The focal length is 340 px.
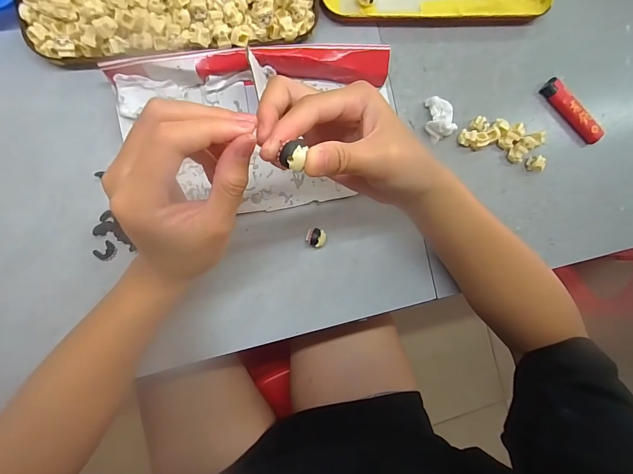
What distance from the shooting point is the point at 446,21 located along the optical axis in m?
0.328

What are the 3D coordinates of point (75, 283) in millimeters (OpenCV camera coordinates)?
(-197, 38, 277)

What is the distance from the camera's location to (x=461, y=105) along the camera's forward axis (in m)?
0.337

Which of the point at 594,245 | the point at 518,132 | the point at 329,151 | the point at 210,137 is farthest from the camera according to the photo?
the point at 594,245

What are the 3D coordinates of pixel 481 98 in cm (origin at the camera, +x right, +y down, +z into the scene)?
(16.6, -13.9, 33.9)

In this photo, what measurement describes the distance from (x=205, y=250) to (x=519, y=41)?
0.375 meters

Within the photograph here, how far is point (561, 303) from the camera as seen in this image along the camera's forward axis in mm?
294

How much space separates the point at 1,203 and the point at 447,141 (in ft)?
1.301

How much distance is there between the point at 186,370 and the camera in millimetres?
450

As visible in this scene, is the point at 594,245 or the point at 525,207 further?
the point at 594,245

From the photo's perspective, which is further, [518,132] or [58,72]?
[518,132]

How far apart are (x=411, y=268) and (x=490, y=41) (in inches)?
9.56

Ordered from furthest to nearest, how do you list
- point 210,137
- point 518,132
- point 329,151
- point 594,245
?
point 594,245 > point 518,132 > point 329,151 > point 210,137

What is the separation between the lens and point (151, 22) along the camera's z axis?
27.1 centimetres

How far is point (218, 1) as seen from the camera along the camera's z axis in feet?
0.918

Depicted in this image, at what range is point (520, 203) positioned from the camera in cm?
34.4

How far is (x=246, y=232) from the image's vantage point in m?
0.300

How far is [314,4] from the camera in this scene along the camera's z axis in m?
0.307

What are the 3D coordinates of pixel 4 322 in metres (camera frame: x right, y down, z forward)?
(-0.247, 0.068, 0.267)

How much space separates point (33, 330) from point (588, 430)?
42.1 centimetres

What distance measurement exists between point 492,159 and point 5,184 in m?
0.436

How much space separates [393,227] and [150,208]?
221 mm

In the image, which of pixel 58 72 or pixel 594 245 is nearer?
pixel 58 72
